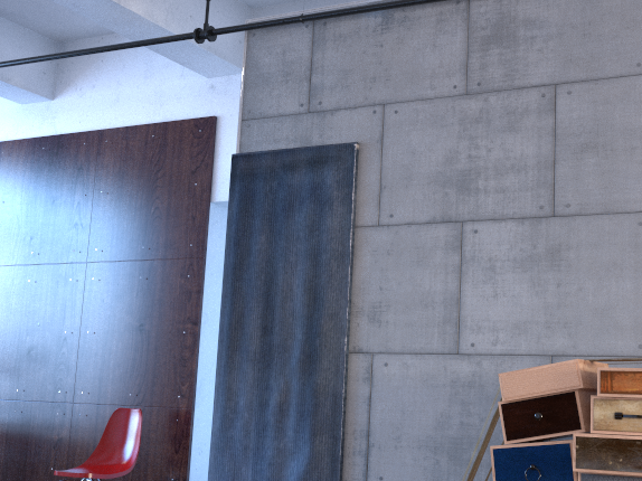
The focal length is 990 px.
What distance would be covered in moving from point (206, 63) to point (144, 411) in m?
2.58

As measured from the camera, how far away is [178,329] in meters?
7.35

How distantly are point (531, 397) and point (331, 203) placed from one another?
6.17 feet

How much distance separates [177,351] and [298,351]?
2.04 metres

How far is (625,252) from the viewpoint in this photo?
4.69 meters

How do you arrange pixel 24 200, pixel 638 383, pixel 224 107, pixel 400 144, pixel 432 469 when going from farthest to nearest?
pixel 24 200 > pixel 224 107 > pixel 400 144 > pixel 432 469 > pixel 638 383

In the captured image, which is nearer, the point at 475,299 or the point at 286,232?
the point at 475,299

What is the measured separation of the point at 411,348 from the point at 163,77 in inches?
145

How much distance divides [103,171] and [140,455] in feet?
7.39

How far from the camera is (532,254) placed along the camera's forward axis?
4936 millimetres

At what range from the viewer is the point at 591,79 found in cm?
493

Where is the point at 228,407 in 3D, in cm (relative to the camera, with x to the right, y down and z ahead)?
(-52, 95, 570)

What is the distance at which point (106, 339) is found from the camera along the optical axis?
25.2 ft

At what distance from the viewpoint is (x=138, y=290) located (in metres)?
7.61

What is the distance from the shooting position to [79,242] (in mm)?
8013

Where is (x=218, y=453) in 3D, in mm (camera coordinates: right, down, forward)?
(-574, 1206, 5685)

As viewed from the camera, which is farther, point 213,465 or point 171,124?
point 171,124

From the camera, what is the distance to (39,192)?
834 cm

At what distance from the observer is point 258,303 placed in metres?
5.72

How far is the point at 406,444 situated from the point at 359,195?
139cm

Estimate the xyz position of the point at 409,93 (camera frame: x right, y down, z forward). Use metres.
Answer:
(0.49, -0.82, 5.47)

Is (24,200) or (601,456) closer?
(601,456)

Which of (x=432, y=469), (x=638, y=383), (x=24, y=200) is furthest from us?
(x=24, y=200)
